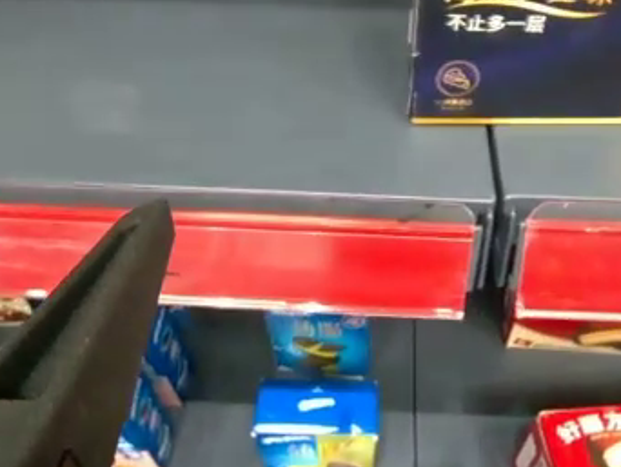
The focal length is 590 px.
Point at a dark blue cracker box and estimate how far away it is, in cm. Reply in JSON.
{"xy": [318, 415], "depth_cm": 45.2}
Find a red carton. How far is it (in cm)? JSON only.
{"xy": [612, 460], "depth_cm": 45.2}
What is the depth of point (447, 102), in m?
0.242
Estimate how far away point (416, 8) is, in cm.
21.4
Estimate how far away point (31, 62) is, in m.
0.278
